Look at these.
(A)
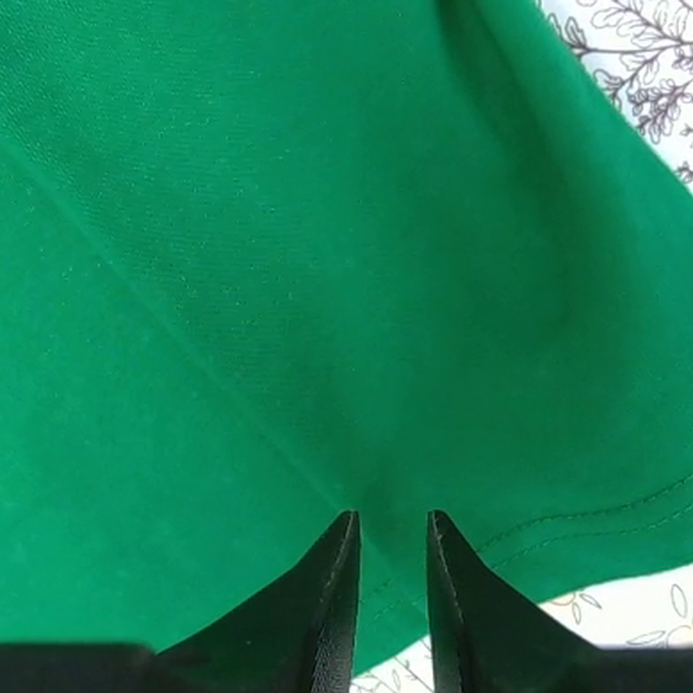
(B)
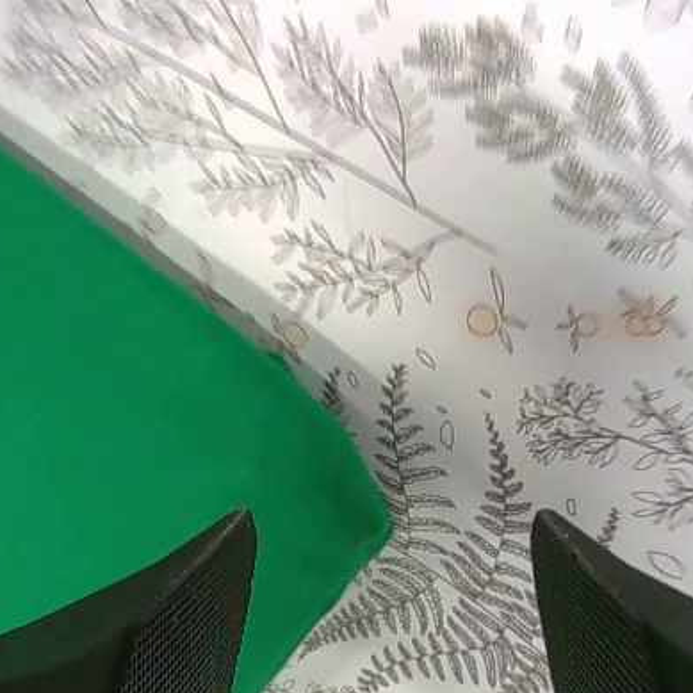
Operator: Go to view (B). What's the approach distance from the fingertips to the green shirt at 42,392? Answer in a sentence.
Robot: Along where the gripper points, the separation between its tips and the green shirt at 42,392 is 6.7 centimeters.
